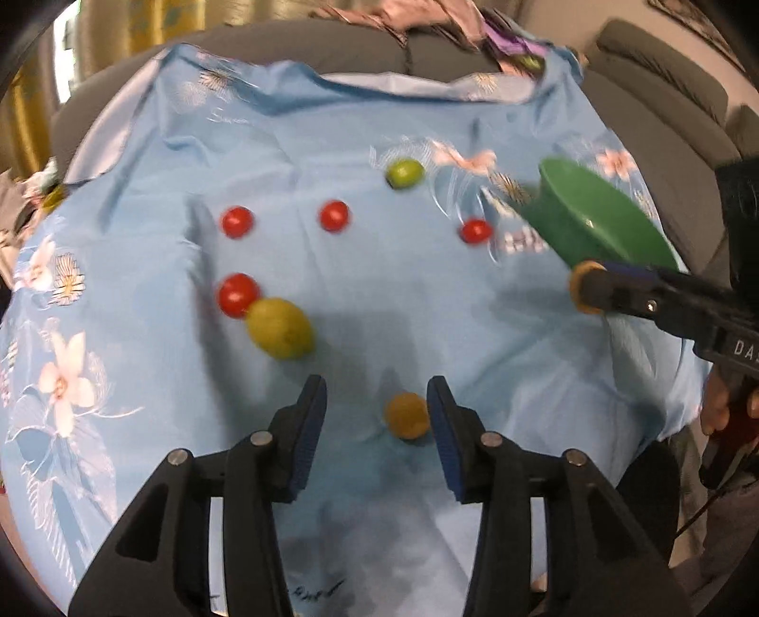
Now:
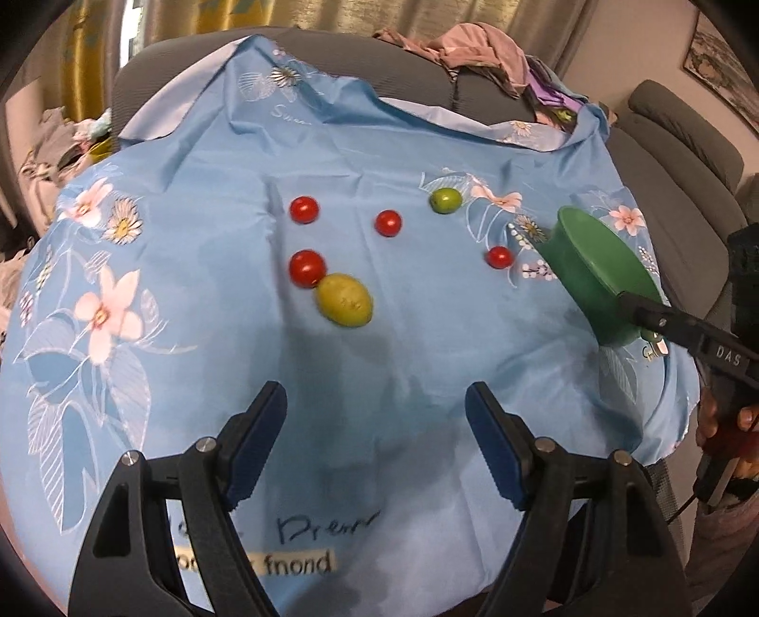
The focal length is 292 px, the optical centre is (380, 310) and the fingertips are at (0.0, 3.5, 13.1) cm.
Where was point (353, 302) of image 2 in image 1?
[282, 331]
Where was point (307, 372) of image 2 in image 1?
[247, 417]
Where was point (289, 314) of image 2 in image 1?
[222, 354]
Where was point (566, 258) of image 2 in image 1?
[557, 220]
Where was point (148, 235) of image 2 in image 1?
[90, 289]
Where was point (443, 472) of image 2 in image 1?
[416, 526]
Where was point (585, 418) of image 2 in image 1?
[600, 419]
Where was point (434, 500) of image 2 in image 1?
[412, 554]
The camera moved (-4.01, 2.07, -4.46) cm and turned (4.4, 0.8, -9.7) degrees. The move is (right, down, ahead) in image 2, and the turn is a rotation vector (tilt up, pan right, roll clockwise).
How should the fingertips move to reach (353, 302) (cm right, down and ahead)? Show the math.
Match in image 1: (282, 331)
Lens distortion: small
With the camera's turn undone = (282, 331) rotated by (-4.4, -0.8, 9.7) degrees = (273, 336)
Disparity in x = 273 − 353 = -80 px
Pixels from centre = 273 − 380 = -107 px
Depth = (focal length × move right − pixels from centre × move ahead) / disparity = (292 × (-4.01) − (-107) × (-4.46)) / (-80) = (-1170.92 − 477.22) / (-80) = -1648.14 / (-80) = 20.6 cm
Right of the camera = (x − centre x) × depth / focal length = (353 − 380) × 20.6 / 292 = -1.9 cm
Down from the camera = (y − centre y) × depth / focal length = (302 − 310) × 20.6 / 292 = -0.6 cm
Offset = (right, down, depth) − fingertips = (-1.9, -0.6, 20.6) − (0.0, 3.5, 13.1) = (-1.9, -4.1, 7.5) cm
If I closed now, would that point be between the fingertips? no
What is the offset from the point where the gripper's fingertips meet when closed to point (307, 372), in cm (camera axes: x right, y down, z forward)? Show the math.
Match in image 1: (247, 417)
Lens distortion: too large to triangulate
Depth ≈ 18.7 cm
Right of the camera ≈ -4.9 cm
Down from the camera ≈ 4.1 cm
Offset = (right, down, depth) − fingertips = (-4.9, 4.1, 18.7) − (0.0, 3.5, 13.1) = (-4.9, 0.6, 5.6) cm
If I closed now, would that point be between the fingertips? no
